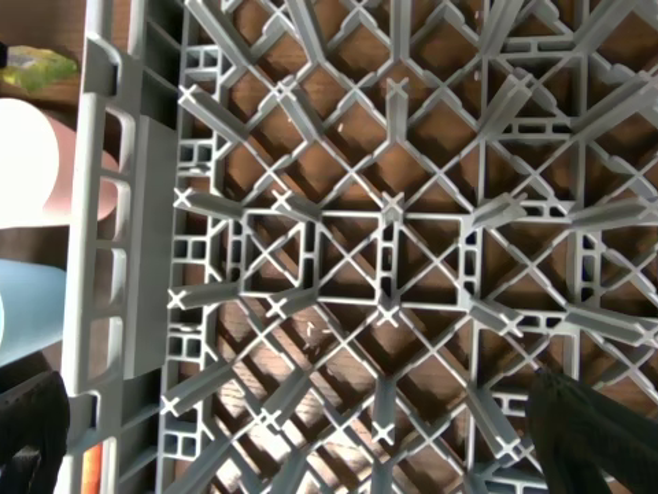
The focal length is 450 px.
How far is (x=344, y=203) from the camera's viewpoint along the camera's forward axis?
0.961 ft

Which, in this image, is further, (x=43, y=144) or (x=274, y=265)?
(x=274, y=265)

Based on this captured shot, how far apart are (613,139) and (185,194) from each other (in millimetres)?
252

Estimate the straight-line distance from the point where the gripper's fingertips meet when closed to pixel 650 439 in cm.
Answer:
6.0

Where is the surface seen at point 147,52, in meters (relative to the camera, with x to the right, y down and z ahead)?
(-0.116, -0.124, 0.275)

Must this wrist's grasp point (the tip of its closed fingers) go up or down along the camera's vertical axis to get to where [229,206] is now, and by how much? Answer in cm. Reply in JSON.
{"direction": "up", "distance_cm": 6.0}

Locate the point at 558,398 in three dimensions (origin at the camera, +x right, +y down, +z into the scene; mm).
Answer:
(41, 27, 82)

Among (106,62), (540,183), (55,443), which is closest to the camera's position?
(55,443)

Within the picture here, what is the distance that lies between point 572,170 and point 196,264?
0.245 m

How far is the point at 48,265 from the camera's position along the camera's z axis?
331 millimetres

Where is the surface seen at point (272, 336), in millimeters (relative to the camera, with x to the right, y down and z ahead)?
(-39, 60, 299)

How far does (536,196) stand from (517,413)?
0.422 feet

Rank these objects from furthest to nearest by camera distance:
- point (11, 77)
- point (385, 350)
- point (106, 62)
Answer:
point (11, 77)
point (385, 350)
point (106, 62)

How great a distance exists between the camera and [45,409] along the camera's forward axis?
7.8cm

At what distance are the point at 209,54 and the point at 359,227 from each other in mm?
161

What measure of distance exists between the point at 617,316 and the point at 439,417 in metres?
0.119

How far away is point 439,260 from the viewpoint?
10.89 inches

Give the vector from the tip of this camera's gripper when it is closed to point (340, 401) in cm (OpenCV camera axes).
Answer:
(1.4, 6.8, 20.2)

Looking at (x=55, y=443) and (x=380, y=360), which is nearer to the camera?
(x=55, y=443)

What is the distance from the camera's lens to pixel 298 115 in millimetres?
244

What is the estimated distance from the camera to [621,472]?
6.6cm

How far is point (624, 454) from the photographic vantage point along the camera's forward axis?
0.218 feet

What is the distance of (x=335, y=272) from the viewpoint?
28.9cm

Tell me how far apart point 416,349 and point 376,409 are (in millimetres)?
68

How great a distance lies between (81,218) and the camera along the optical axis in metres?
0.222

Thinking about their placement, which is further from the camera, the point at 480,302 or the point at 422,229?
the point at 422,229

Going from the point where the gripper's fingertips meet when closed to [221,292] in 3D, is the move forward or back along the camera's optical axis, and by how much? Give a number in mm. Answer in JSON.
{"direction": "forward", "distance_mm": 168}
